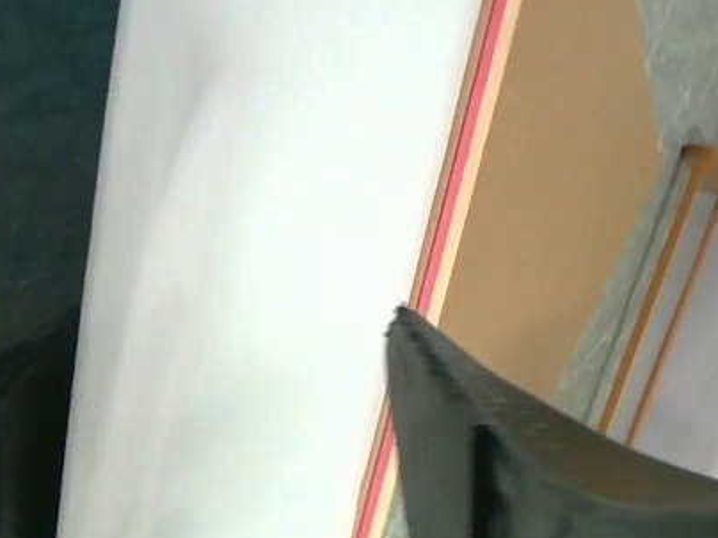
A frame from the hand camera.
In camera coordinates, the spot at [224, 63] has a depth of 24cm.
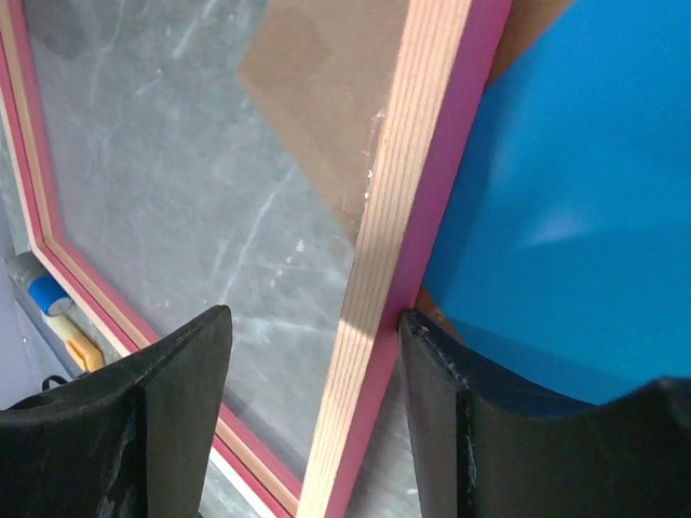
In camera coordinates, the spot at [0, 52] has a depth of 30cm.
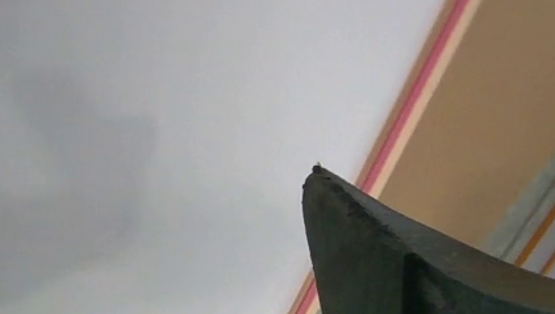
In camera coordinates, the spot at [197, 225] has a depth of 31cm.
